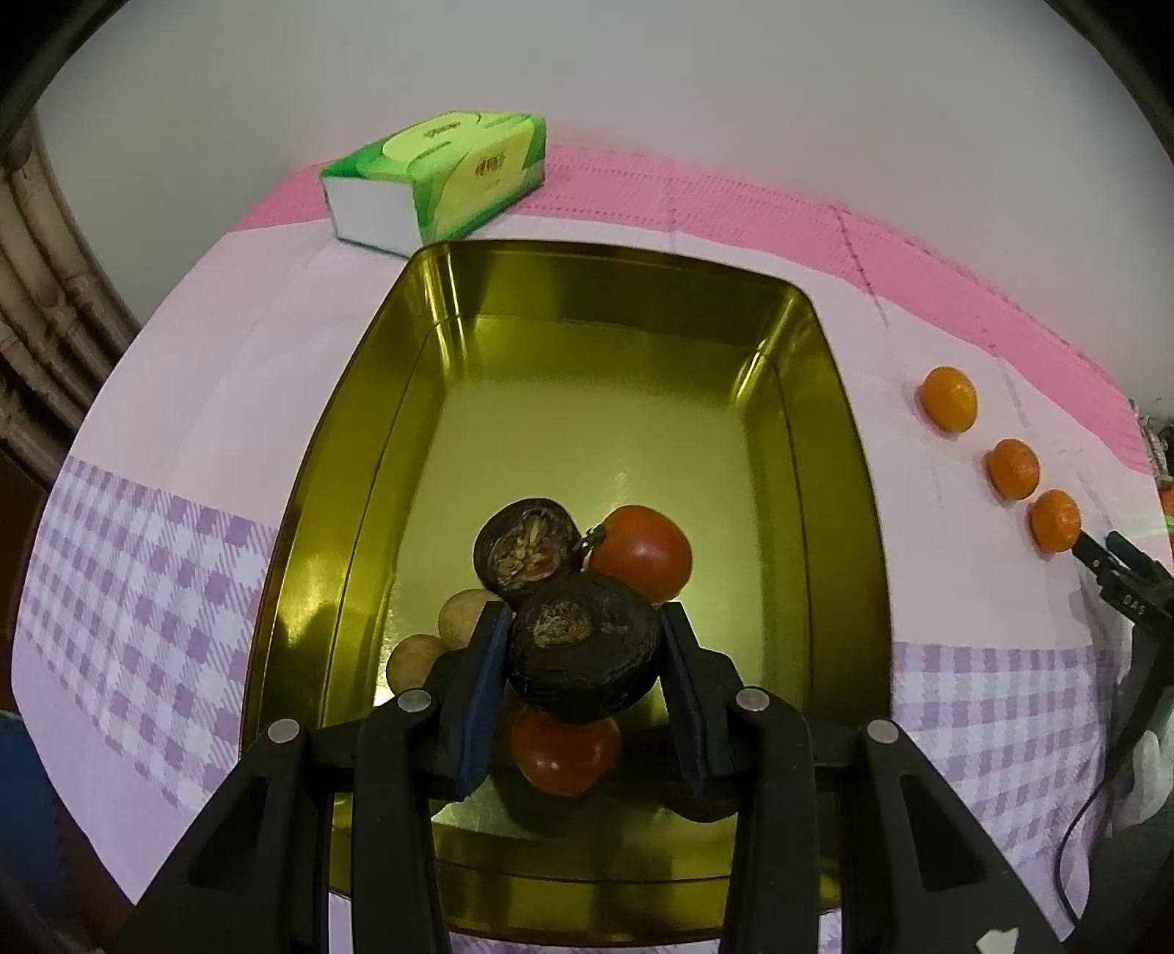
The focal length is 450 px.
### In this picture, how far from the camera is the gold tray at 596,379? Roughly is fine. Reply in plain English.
20 cm, roughly.

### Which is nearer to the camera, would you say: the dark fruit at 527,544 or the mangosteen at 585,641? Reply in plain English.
Going with the mangosteen.

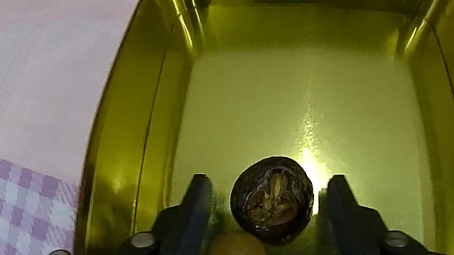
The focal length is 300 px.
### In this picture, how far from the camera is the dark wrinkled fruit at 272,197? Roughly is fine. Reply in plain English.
12 cm, roughly.

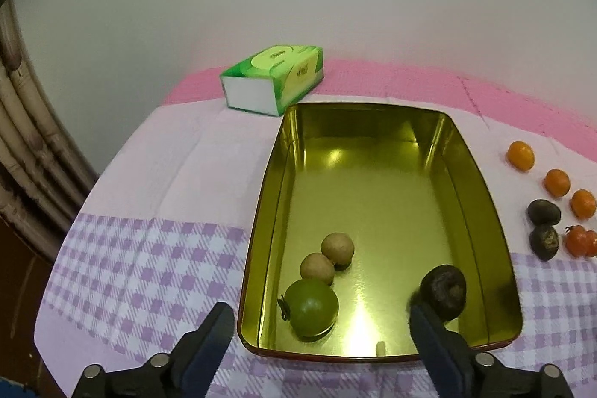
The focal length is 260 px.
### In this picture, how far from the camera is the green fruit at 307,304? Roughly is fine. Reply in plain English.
16 cm, roughly.

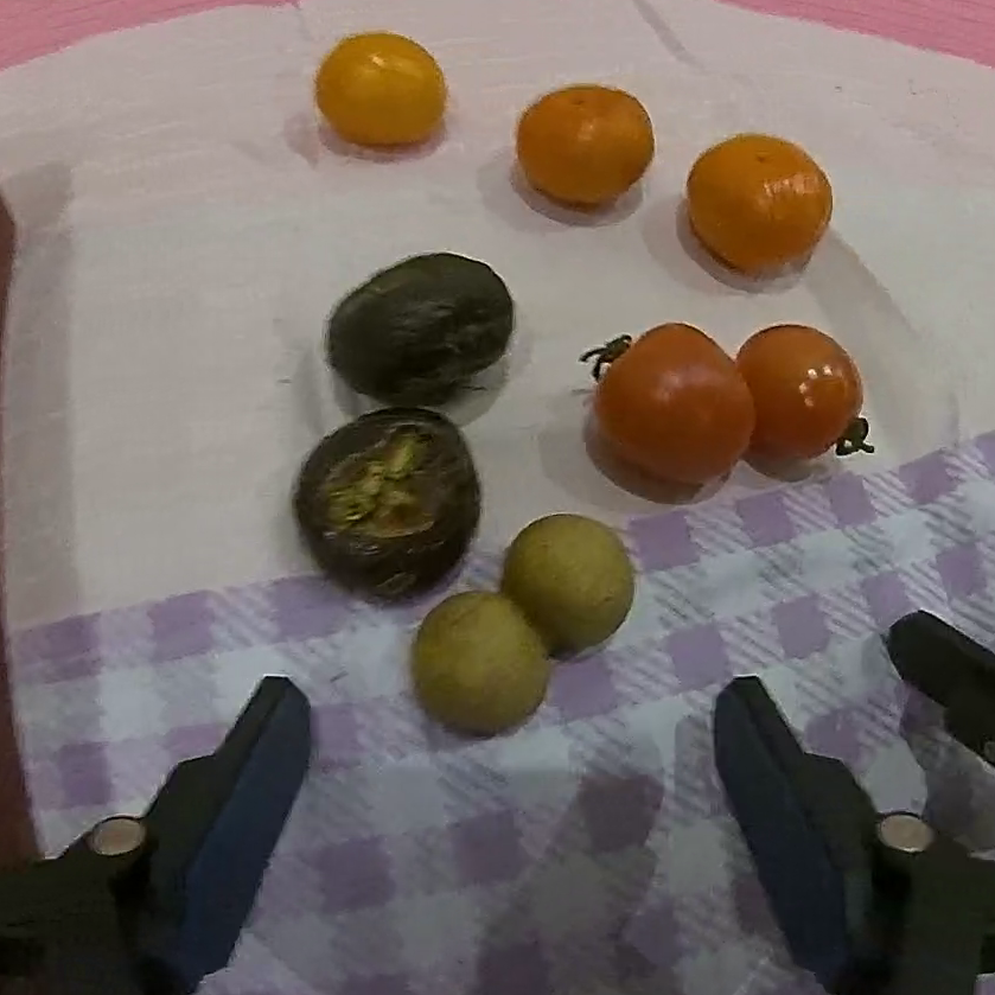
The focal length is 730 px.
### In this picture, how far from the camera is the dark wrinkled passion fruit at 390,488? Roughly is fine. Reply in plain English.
13 cm, roughly.

